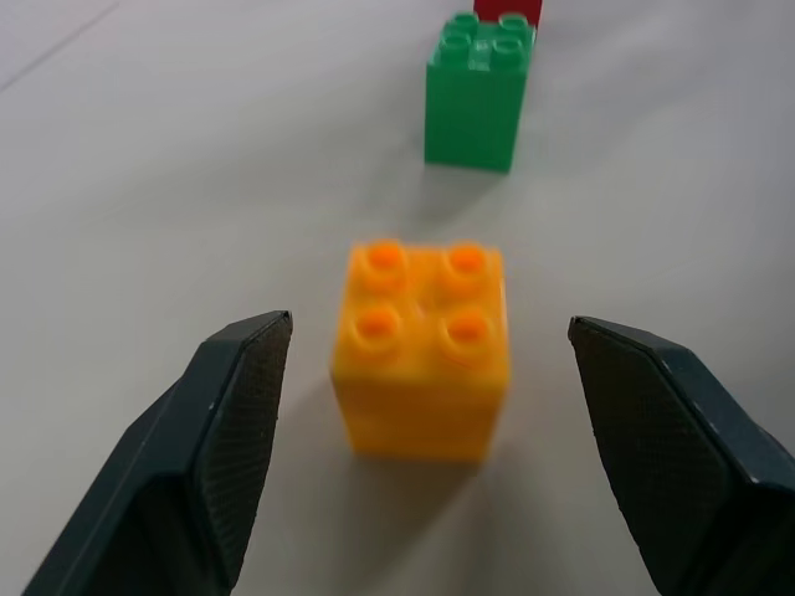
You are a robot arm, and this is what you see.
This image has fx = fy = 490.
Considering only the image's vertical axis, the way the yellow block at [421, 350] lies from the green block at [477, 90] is down.
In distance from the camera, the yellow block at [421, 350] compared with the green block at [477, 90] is closer.
